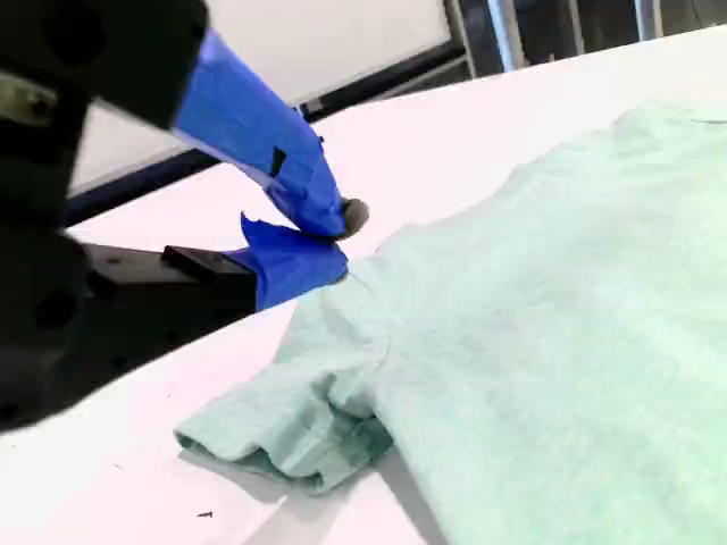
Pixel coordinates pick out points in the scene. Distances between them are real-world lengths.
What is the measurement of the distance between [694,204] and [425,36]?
2.813 feet

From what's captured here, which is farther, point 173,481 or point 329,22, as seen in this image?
point 329,22

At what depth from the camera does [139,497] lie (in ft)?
0.482

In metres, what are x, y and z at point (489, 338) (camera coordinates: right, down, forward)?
(0.032, 0.027, 0.156)

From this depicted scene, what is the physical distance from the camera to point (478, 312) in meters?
0.169

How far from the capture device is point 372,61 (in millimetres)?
872

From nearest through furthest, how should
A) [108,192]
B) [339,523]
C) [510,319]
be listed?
[339,523] → [510,319] → [108,192]

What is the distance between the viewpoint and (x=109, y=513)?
14.5 centimetres

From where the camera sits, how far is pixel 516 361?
0.141m

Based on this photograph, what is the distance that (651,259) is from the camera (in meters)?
0.156

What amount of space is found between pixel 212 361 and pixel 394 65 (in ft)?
2.658

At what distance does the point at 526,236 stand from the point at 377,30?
31.54 inches

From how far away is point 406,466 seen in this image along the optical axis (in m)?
0.120

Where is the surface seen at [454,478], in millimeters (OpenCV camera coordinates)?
(15, 53, 111)

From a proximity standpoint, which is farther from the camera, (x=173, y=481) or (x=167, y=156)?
(x=167, y=156)

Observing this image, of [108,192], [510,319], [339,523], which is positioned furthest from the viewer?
[108,192]

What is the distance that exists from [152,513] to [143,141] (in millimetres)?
687

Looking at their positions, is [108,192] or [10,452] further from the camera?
[108,192]

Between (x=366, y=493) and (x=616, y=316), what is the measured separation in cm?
8.5

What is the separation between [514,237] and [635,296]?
6.5 cm

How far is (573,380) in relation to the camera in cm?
12.6

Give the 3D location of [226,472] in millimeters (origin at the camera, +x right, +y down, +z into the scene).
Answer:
(-46, 66, 143)

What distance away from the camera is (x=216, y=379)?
198mm
